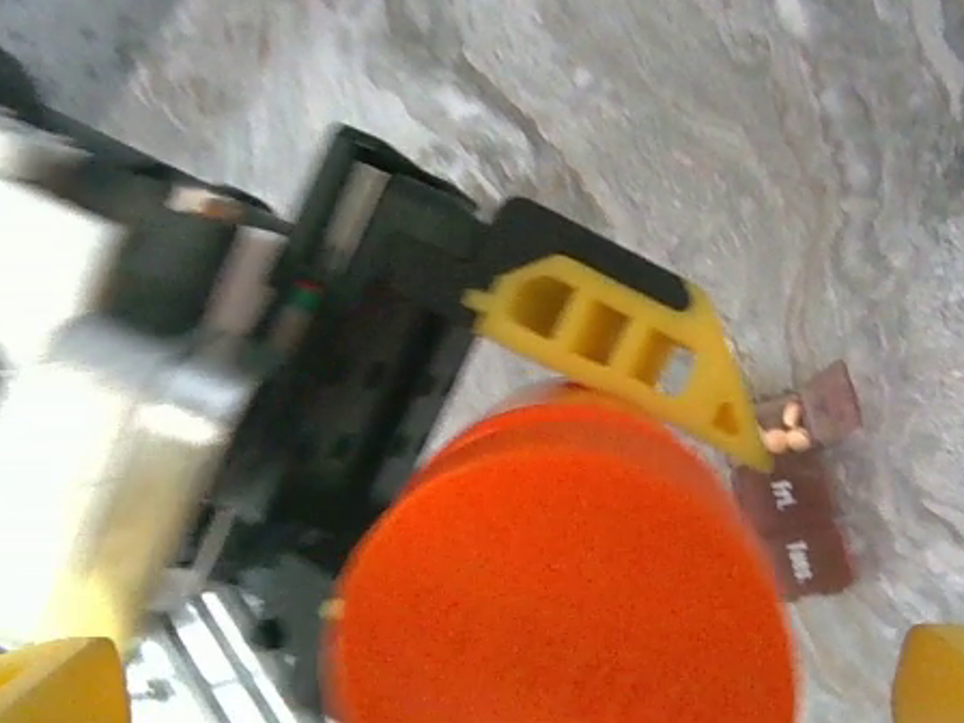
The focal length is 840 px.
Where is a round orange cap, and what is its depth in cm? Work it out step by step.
Pixel: (564, 665)
Opposite edges: (330, 636), (788, 636)
Size in pixels = 788 - 330 = 458 px
Actual size ≈ 4.8 cm
Distance = focal length · actual size / size in pixels = 840 · 4.8 / 458 = 8.8 cm
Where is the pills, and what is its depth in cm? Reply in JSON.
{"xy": [790, 418], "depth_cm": 37.1}
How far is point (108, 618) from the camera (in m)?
0.10
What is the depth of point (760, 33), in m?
0.42
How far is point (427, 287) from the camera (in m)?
0.15
